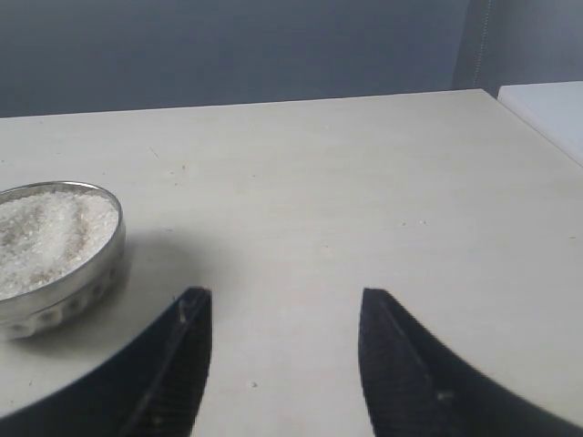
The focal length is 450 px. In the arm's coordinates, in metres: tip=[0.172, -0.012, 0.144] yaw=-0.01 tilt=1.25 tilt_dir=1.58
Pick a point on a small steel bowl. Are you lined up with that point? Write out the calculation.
Small steel bowl: pixel (35, 311)
Spot straight below the gripper: below the picture
Offset right in the picture ~ -0.163 m
Offset up in the picture ~ 0.102 m
Picture right, in the arm's axes = (cos(yaw), sin(yaw)) = (cos(-0.01), sin(-0.01)) = (1.000, -0.010)
Picture up, in the arm's axes = (-sin(yaw), cos(yaw)) = (0.010, 1.000)
Move = offset right * picture right + offset up * picture up = -0.163 * (1.000, -0.010) + 0.102 * (0.010, 1.000) = (-0.162, 0.104) m
Target = tip + move = (0.172, -0.012) + (-0.162, 0.104) = (0.010, 0.092) m
Distance to move = sqrt((-0.162)**2 + 0.104**2) = 0.193 m
Lined up (within 0.02 m)? 0.193 >= 0.02, so no
